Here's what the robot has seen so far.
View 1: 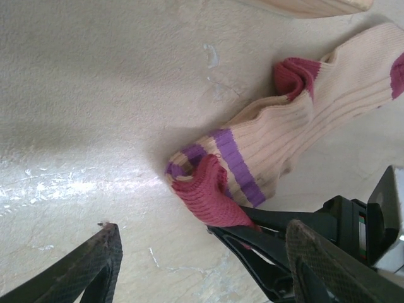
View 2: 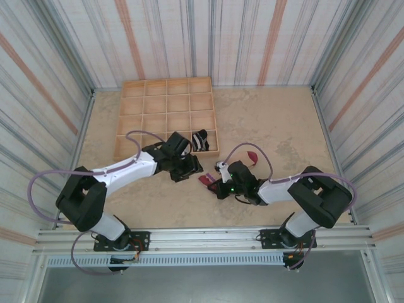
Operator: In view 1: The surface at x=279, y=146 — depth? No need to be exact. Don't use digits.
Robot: Nineteen centimetres.
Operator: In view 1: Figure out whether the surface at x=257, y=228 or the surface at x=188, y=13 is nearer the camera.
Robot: The surface at x=188, y=13.
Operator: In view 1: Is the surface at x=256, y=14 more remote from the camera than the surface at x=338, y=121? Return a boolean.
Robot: False
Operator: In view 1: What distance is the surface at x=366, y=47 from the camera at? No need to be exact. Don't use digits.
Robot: Twenty-one centimetres.
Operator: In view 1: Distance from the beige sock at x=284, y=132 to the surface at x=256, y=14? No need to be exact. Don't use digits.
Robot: Eight centimetres.
